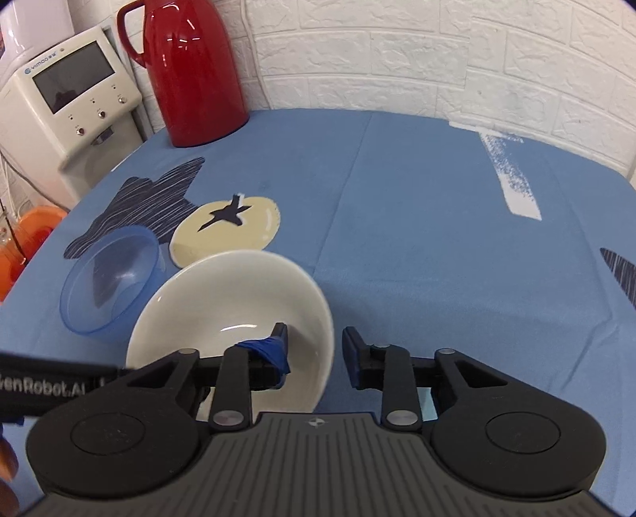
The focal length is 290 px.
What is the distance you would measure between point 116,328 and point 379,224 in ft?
0.700

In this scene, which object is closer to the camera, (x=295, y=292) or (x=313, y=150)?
(x=295, y=292)

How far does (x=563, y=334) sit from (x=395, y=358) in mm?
170

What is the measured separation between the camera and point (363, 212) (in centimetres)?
25.6

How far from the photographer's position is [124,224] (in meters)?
0.292

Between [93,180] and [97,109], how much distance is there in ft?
0.502

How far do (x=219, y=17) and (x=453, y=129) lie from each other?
0.374 m

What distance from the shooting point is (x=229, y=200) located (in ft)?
0.950

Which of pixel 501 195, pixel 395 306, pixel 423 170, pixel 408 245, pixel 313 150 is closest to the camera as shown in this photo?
pixel 395 306

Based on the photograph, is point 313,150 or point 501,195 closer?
point 501,195

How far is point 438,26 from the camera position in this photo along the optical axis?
0.280 meters

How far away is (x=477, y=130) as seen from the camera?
35.3cm

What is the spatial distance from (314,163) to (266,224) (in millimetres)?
104

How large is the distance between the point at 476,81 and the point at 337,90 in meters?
0.211

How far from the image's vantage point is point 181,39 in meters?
0.291

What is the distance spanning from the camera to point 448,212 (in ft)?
0.807

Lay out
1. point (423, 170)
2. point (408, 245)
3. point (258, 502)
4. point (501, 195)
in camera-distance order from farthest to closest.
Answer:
point (423, 170)
point (501, 195)
point (408, 245)
point (258, 502)

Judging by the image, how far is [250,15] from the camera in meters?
0.332

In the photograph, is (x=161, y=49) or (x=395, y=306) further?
(x=161, y=49)

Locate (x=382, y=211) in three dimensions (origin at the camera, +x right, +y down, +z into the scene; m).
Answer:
(0.057, -0.042, 0.254)

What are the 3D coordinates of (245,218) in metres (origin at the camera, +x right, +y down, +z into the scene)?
(-0.067, -0.037, 0.266)

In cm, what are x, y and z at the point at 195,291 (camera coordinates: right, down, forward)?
(-6.6, 1.7, 14.9)

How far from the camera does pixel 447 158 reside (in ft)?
1.004
